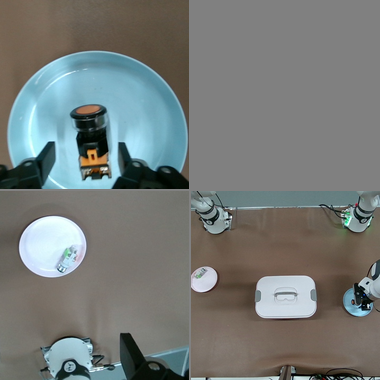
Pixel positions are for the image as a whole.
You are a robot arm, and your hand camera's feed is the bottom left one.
Do you need to move left to be aligned with the plate at (40, 244)? Yes.
Is the component at (69, 257) less than 100 cm from where the fingers end? Yes.
